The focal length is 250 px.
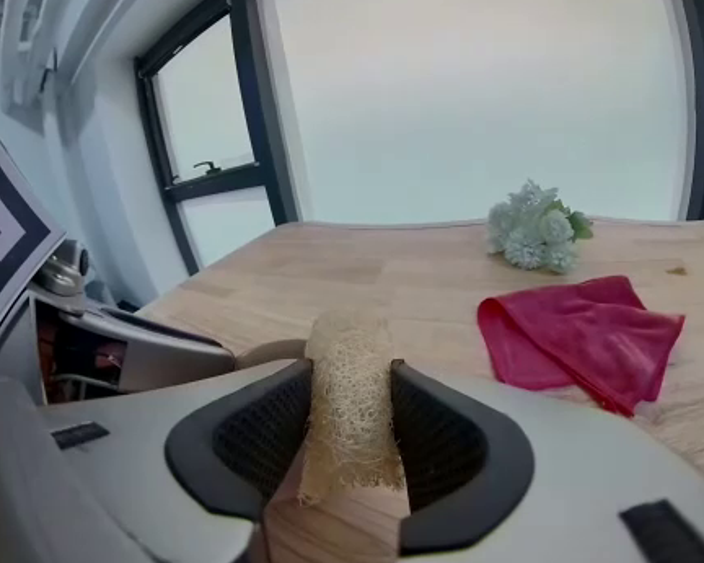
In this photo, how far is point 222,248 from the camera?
1290 mm

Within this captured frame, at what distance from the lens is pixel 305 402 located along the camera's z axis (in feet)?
0.34

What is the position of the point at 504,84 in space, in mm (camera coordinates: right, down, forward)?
(469, -577, 519)

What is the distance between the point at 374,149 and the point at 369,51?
0.34 meters

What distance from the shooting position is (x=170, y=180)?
1.18 metres

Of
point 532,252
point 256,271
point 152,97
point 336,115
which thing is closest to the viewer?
point 532,252

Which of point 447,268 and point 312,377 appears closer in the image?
point 312,377

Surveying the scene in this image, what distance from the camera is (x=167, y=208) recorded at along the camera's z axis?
1.25 metres

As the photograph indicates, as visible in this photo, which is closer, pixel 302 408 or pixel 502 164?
pixel 302 408

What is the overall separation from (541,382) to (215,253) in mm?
1528

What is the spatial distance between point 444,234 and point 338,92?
0.68 metres

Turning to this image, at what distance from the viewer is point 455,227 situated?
0.46 meters

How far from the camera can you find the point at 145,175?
109.1 centimetres

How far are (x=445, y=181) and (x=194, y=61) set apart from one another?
128.7 centimetres

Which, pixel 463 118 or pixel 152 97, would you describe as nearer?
pixel 463 118

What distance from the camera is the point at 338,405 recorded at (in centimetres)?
10.1

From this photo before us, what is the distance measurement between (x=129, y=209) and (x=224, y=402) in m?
1.60

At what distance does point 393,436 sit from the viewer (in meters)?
0.10

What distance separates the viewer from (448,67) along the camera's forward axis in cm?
55.0

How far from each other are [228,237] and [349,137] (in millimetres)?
831

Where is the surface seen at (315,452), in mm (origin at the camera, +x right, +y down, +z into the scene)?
(-16, 75, 99)

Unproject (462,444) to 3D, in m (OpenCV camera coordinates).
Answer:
(0.031, 0.049, 0.064)

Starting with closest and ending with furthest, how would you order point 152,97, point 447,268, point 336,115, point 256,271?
point 447,268, point 256,271, point 336,115, point 152,97
